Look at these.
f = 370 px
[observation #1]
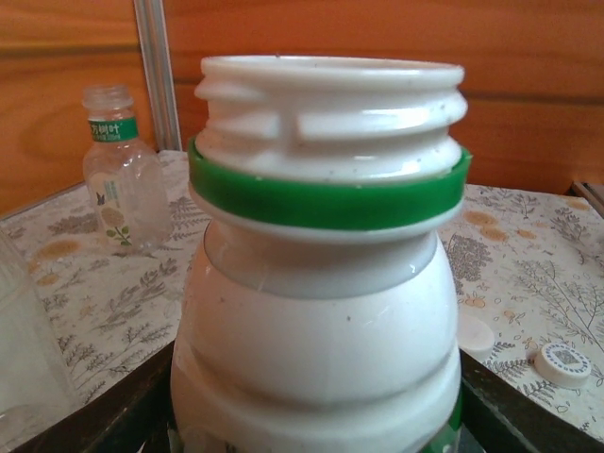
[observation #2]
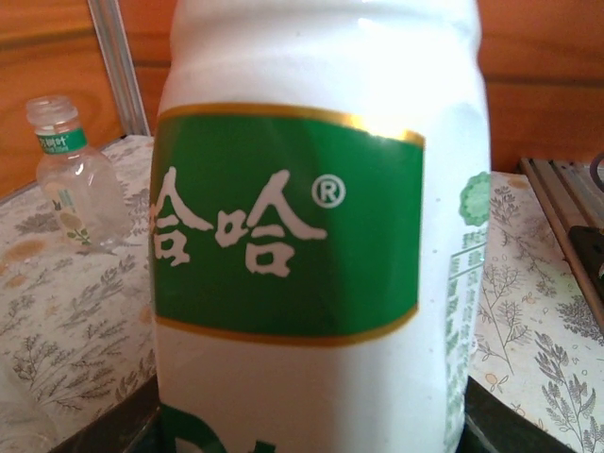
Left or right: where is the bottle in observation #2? left
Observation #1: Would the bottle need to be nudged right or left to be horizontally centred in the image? right
